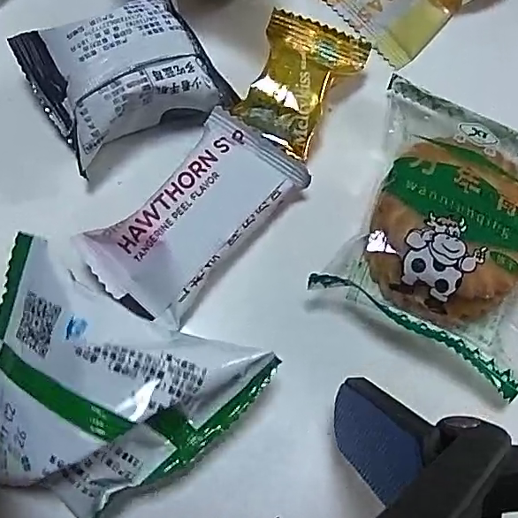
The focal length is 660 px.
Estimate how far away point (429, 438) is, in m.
0.099
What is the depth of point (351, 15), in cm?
22.3
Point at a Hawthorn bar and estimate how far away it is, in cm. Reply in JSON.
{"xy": [195, 213], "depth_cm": 17.8}
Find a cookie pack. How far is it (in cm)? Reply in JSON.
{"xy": [452, 222], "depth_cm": 16.6}
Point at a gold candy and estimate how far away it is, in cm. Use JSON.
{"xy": [301, 80], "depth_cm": 19.2}
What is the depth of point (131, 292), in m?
0.175
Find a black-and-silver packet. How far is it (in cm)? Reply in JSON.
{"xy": [125, 80], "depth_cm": 18.4}
